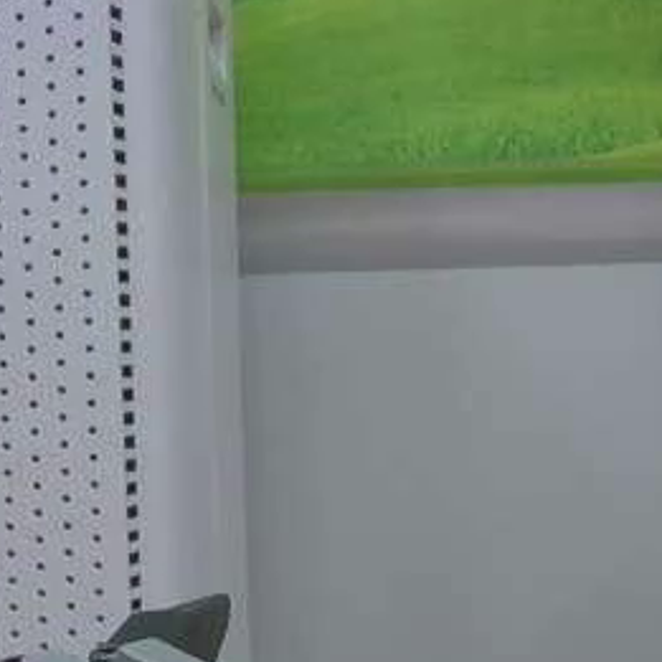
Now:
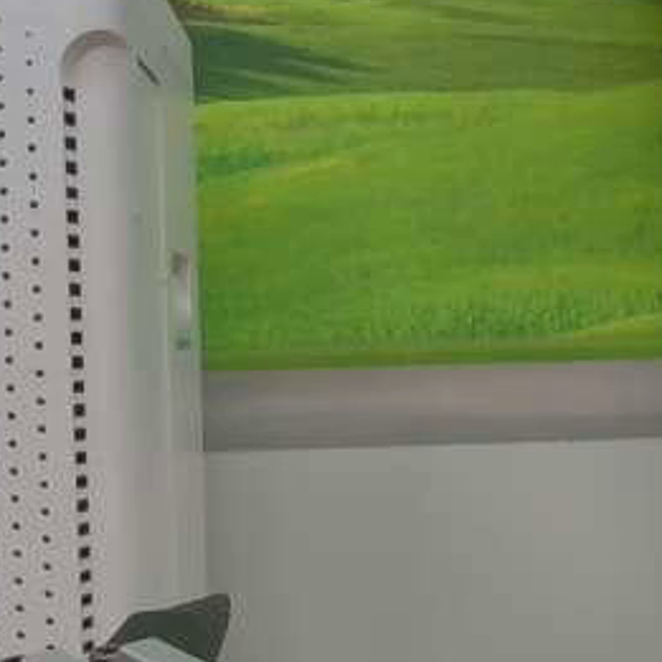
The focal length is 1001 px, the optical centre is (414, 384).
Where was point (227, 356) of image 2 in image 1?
[260, 178]
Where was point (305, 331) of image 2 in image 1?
[338, 152]
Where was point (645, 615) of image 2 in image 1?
out of view
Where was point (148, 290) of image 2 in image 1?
[189, 0]
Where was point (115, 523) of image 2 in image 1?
[157, 203]
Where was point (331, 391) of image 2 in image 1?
[364, 214]
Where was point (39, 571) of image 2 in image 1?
[82, 245]
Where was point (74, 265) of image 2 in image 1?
out of view
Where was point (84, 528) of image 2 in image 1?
[127, 210]
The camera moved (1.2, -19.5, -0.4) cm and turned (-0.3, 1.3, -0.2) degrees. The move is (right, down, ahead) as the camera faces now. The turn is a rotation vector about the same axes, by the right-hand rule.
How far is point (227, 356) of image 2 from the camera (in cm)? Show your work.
In image 1: (260, 178)
Lens distortion: small
With the camera's turn undone = (260, 178) rotated by (0.3, -1.3, 0.2) degrees = (237, 171)
Disparity in y = 171 - 356 = -185 px
Pixels from centre = 171 - 384 = -213 px
Depth = (focal length * move down - pixels from centre * move ahead) / disparity = (1001 * (-19.5) - (-213) * (-0.4)) / (-185) = (-19519.5 - 85.2) / (-185) = -19604.7 / (-185) = 106.0 cm
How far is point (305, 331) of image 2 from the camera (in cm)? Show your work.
In image 1: (338, 152)
Lens distortion: small
With the camera's turn undone = (338, 152) rotated by (0.3, -1.3, 0.2) degrees = (316, 146)
Disparity in y = 146 - 331 = -185 px
Pixels from centre = 146 - 384 = -238 px
Depth = (focal length * move down - pixels from centre * move ahead) / disparity = (1001 * (-19.5) - (-238) * (-0.4)) / (-185) = (-19519.5 - 95.2) / (-185) = -19614.7 / (-185) = 106.0 cm
